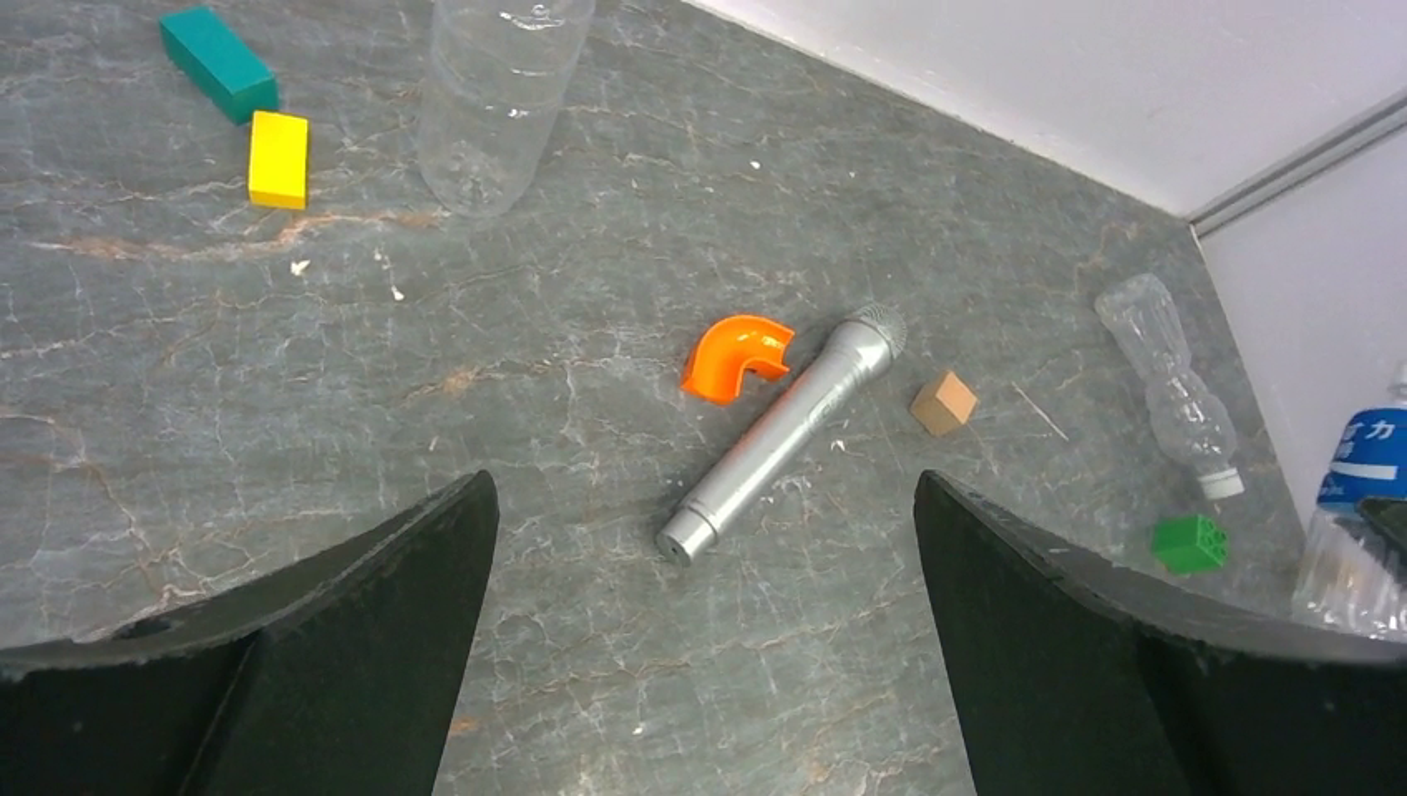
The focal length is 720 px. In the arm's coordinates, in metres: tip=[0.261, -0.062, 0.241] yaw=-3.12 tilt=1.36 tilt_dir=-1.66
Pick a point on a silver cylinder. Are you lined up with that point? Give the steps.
Silver cylinder: pixel (861, 349)
Spot straight below the gripper: (486, 632)
Offset right in the image ≈ 0.208 m
Offset up in the image ≈ 0.182 m
Image right, in the arm's axes = (cos(yaw), sin(yaw)) = (cos(-3.12), sin(-3.12)) = (-1.000, -0.022)
Image up, in the arm's axes = (-sin(yaw), cos(yaw)) = (0.022, -1.000)
Move = offset right × image right + offset up × image up = 0.208 × (-1.000, -0.022) + 0.182 × (0.022, -1.000) = (-0.204, -0.187) m
Goal = tip + move = (0.261, -0.062) + (-0.204, -0.187) = (0.057, -0.249) m
Length of the move = √((-0.204)² + (-0.187)²) = 0.277 m
Lined up (within 0.02 m)? 0.277 ≥ 0.02, so no
